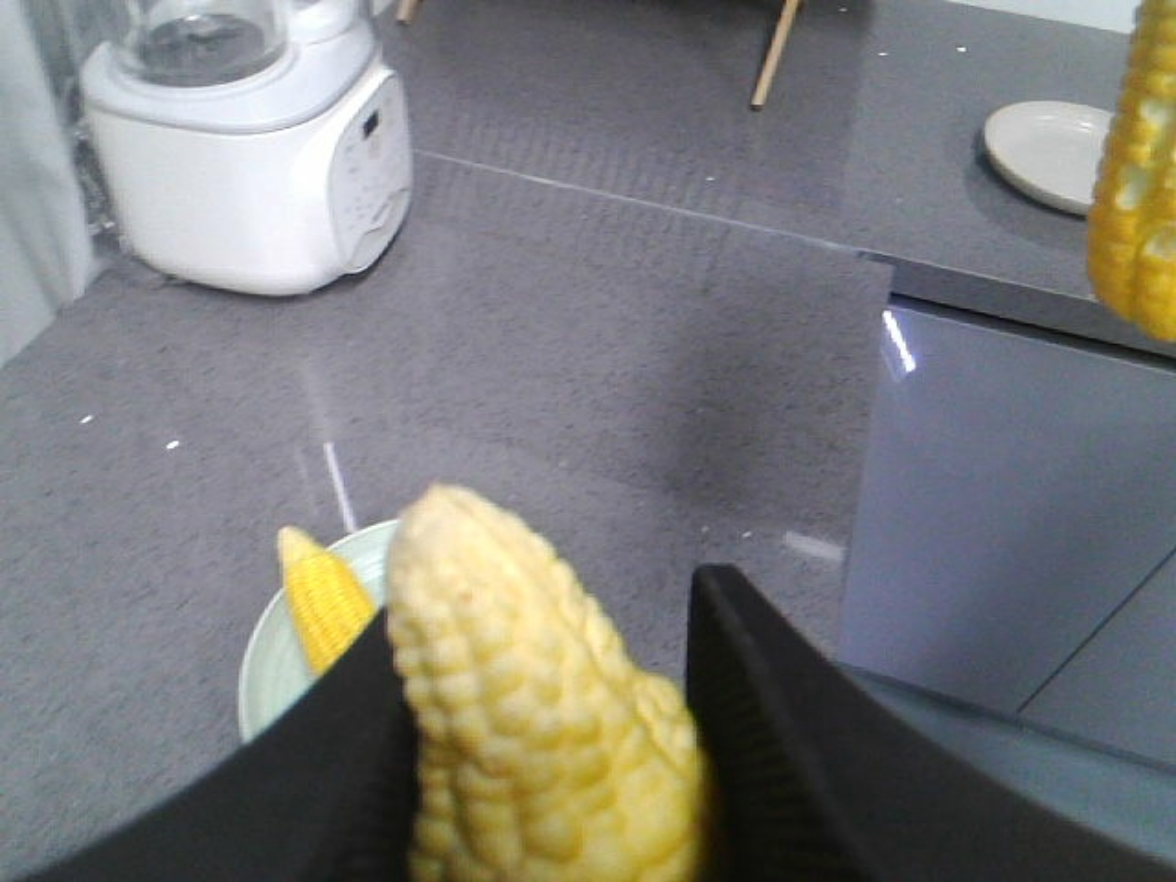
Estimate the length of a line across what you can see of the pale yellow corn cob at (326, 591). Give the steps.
Actual size: about 3.9 cm
Endpoints: (289, 604), (357, 582)
Apparent size = sqrt((357 - 289)^2 + (604 - 582)^2) = 71 px
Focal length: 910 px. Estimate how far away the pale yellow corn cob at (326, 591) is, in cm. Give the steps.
Depth = focal length * actual size / apparent size = 910 * 3.9 / 71 = 50.0 cm
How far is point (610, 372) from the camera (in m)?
0.722
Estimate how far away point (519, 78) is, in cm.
102.1
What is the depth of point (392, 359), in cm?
71.9
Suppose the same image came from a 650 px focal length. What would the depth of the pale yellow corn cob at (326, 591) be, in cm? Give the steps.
Depth = focal length * actual size / apparent size = 650 * 3.9 / 71 = 35.7 cm
